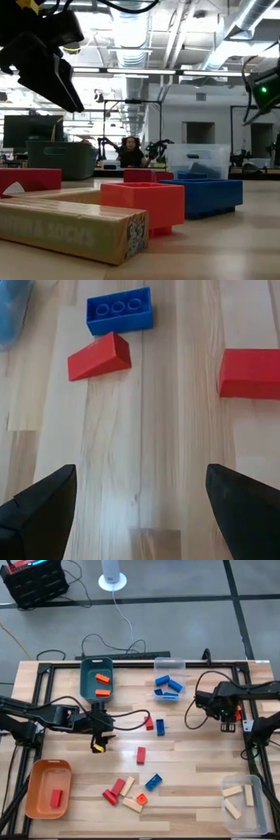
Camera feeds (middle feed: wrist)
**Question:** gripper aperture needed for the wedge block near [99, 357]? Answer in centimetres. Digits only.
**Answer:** 3.3

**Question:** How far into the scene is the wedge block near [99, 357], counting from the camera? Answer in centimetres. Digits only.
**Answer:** 25.2

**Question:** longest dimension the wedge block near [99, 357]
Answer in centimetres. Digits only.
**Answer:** 6.4

